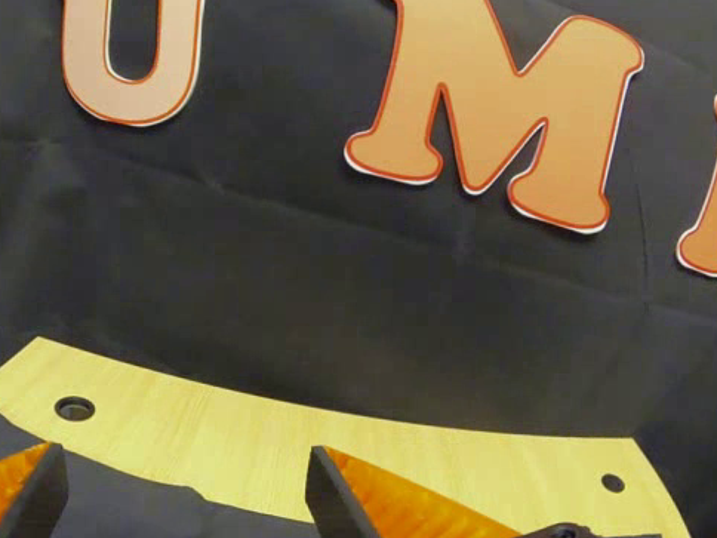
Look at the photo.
Is it more than 270 mm from the camera to the spot at (x=505, y=200)?
Answer:
Yes.
distance the spot at (x=505, y=200) and the spot at (x=239, y=504)
In mm, please.
Answer:
514
Which would the camera see as farther away: the spot at (x=368, y=271) or the spot at (x=255, y=510)?
Answer:
spot at (x=368, y=271)
What depth would a depth sensor at the camera report for the spot at (x=239, y=504)? In mm, please.
Answer:
474
From the camera, how far is the spot at (x=68, y=510)? In mm, please.
Answer:
361
What's the distance to the spot at (x=360, y=215) from the camera position? In mm, please.
Answer:
608
how far away is the spot at (x=351, y=451) from the camera in this shot
In mm, please.
Answer:
649
